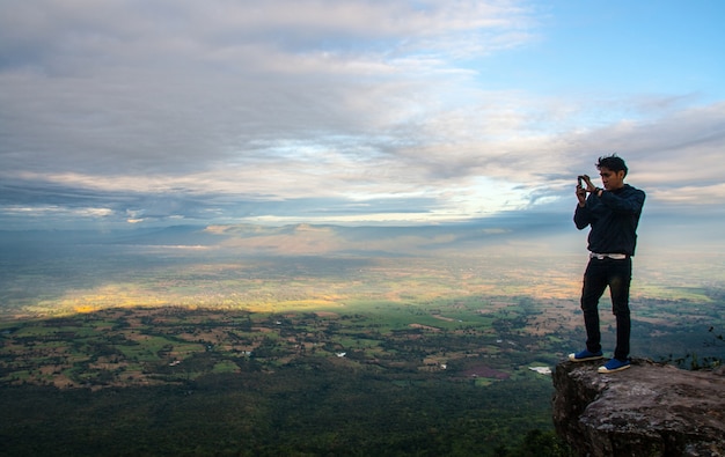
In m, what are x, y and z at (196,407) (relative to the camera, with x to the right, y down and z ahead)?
(-27.02, 29.19, 73.00)

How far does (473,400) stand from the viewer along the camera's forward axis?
72562 mm

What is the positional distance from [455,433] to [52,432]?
178ft

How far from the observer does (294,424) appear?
65312 millimetres

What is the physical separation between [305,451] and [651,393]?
49.9m

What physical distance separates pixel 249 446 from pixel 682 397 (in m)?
56.1

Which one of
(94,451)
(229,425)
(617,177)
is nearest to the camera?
(617,177)

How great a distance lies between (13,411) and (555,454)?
86994 millimetres

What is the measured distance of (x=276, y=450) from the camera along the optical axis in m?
52.4

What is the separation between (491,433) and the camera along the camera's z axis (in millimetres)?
49375

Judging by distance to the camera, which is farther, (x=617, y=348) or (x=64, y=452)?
(x=64, y=452)

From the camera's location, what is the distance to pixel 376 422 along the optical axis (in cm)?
6225

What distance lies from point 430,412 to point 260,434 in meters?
24.5

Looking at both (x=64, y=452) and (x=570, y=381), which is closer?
(x=570, y=381)

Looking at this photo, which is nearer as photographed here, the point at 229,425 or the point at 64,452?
the point at 64,452

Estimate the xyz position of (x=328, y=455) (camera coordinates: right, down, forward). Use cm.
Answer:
(-378, 2511, 4966)

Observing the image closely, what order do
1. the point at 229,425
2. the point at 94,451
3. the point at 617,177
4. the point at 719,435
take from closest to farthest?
1. the point at 719,435
2. the point at 617,177
3. the point at 94,451
4. the point at 229,425

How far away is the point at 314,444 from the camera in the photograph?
5438 cm

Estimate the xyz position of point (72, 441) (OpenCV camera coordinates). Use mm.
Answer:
(-36935, 27130, 57156)

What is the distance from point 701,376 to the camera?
29.6 ft

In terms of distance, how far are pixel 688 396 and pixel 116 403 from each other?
88.1 m

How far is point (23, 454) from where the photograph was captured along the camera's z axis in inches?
2066

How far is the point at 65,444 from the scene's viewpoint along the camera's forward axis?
5588 centimetres
